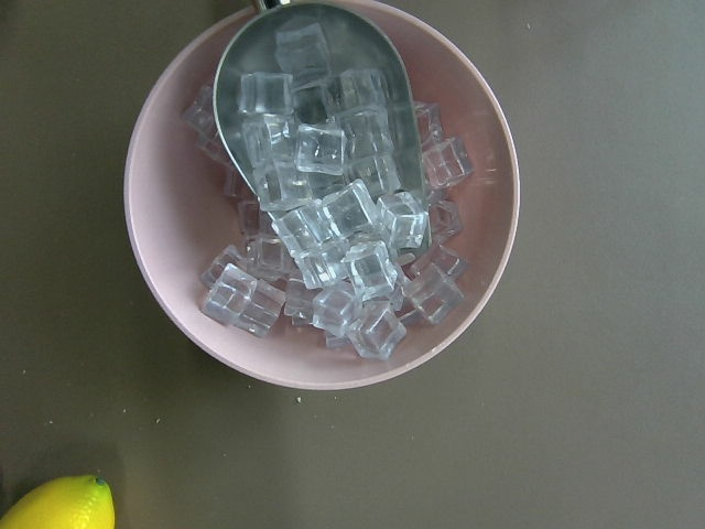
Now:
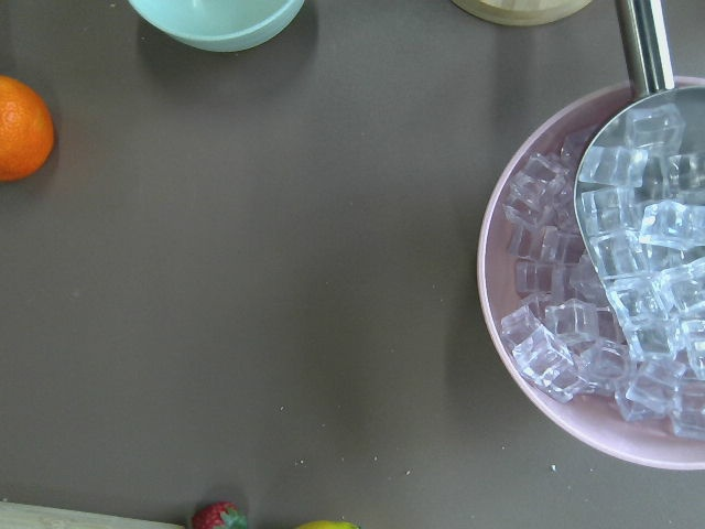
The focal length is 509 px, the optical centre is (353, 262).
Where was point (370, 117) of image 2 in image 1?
[87, 61]
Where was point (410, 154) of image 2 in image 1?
[132, 98]
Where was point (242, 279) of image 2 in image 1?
out of view
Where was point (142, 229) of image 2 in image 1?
out of view
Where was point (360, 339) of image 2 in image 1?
[98, 295]
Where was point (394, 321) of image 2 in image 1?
[131, 272]
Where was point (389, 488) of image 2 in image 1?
[141, 438]
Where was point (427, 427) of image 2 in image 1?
[174, 374]
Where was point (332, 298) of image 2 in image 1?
[64, 255]
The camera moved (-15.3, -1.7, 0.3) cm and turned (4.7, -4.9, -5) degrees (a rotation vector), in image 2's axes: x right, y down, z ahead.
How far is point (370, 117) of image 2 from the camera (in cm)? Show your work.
Match in image 1: (87, 61)
Lens distortion: small
Without the rotation = (87, 61) rotated by (-4.7, 4.9, 5) degrees = (162, 95)
Disparity in x = 162 - 370 = -208 px
Pixels from centre = 162 - 353 = -191 px
Depth = (focal length * move right - pixels from centre * move ahead) / disparity = (509 * (-15.3) - (-191) * 0.3) / (-208) = (-7787.7 - (-57.3)) / (-208) = -7730.4 / (-208) = 37.2 cm
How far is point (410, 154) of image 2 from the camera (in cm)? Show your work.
Match in image 1: (132, 98)
Lens distortion: small
Without the rotation = (132, 98) rotated by (-4.7, 4.9, 5) degrees = (199, 132)
Disparity in x = 199 - 410 = -211 px
Pixels from centre = 199 - 353 = -154 px
Depth = (focal length * move right - pixels from centre * move ahead) / disparity = (509 * (-15.3) - (-154) * 0.3) / (-211) = (-7787.7 - (-46.2)) / (-211) = -7741.5 / (-211) = 36.7 cm
